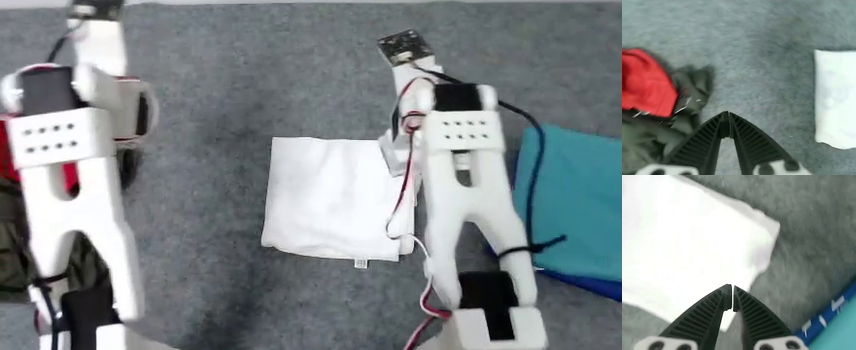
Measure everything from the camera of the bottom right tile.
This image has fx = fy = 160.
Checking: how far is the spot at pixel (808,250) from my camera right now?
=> About 197 millimetres
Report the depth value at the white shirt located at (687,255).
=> About 191 millimetres
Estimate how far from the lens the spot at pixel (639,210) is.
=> About 178 millimetres
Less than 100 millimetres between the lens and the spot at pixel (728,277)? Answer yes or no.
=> No
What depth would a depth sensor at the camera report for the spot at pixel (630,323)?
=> About 208 millimetres
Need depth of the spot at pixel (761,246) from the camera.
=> About 193 millimetres
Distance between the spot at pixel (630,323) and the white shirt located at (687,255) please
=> About 117 millimetres
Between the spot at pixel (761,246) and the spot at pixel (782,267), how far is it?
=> About 37 millimetres
